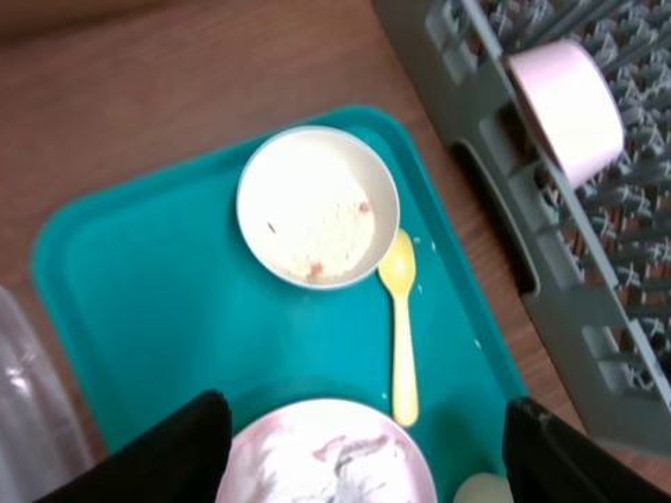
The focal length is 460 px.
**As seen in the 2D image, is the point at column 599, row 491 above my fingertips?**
No.

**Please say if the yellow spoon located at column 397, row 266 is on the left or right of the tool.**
Pretty sure it's right.

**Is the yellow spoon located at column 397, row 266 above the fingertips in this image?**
Yes.

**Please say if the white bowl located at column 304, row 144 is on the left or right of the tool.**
Pretty sure it's left.

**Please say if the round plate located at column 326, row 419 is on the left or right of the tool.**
Pretty sure it's left.

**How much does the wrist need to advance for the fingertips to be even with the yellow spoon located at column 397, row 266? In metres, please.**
0.264 m along the approach axis.

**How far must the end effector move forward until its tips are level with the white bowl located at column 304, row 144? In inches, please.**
Something like 10.8 in.

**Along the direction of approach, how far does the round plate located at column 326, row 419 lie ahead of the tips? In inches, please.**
Estimated 7.1 in.

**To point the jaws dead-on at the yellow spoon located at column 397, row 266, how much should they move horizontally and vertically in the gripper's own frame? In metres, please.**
The gripper should go 0.024 m to the right and 0.105 m down.

